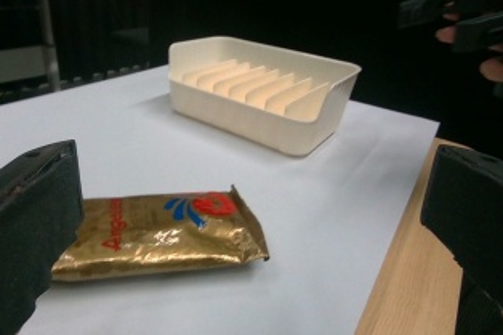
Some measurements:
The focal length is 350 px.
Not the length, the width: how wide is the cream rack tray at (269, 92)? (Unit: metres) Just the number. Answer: 0.24
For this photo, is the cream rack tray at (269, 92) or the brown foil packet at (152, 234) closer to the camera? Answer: brown foil packet
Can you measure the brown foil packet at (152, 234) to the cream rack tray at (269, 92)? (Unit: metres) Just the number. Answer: 0.27
